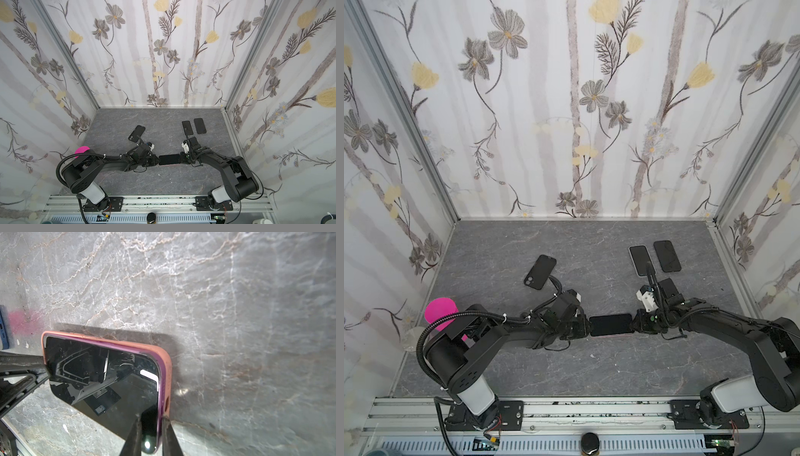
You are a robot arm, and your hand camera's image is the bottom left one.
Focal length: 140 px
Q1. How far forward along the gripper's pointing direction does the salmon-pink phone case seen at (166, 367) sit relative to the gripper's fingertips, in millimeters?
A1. 14 millimeters

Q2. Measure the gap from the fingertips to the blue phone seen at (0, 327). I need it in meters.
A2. 0.292 meters

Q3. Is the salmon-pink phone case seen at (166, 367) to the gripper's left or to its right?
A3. Right

